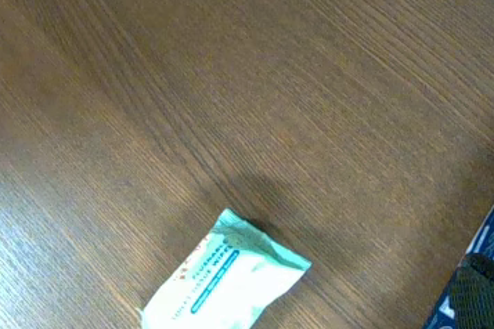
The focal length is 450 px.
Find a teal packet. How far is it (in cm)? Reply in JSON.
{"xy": [238, 271], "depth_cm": 28.8}
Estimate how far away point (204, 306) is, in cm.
28.9
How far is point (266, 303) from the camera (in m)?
0.295
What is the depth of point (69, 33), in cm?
38.9
